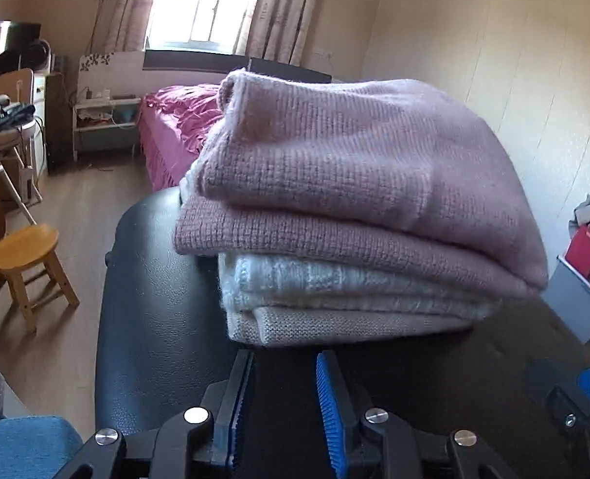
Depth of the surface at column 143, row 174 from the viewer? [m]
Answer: 1.623 meters.
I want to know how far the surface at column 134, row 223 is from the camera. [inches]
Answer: Roughly 11.5 inches.
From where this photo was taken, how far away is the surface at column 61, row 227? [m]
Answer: The depth is 1.033 meters.
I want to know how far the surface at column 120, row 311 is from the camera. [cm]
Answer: About 18.8 centimeters.
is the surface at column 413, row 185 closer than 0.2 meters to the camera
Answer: Yep.
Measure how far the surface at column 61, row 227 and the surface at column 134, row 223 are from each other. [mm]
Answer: roughly 1133 millimeters
